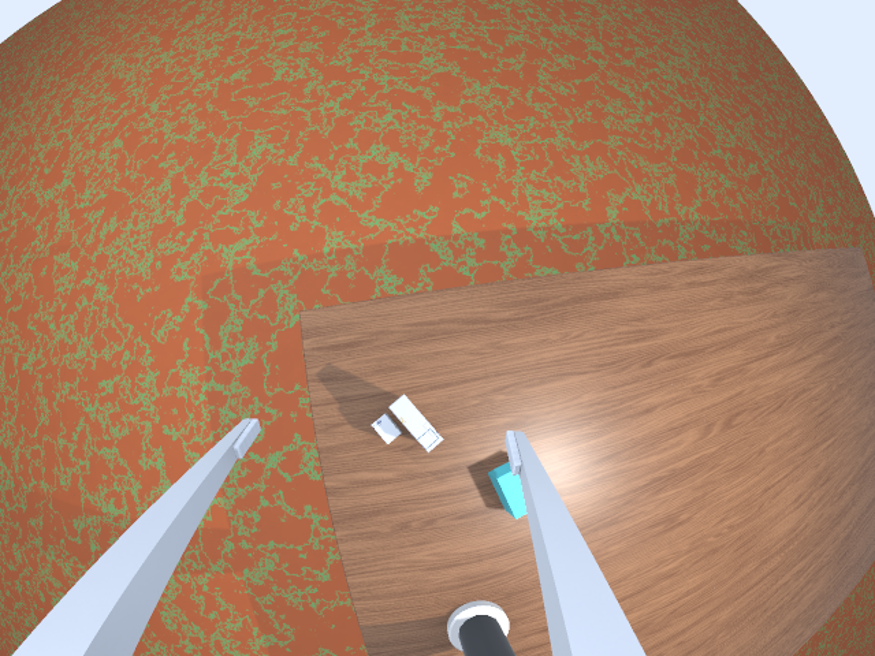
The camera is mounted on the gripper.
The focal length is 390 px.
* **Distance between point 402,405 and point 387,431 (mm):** 71 millimetres
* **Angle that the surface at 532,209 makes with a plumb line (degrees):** 90°
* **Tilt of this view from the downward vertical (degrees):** 14°
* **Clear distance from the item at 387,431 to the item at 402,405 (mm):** 8 millimetres
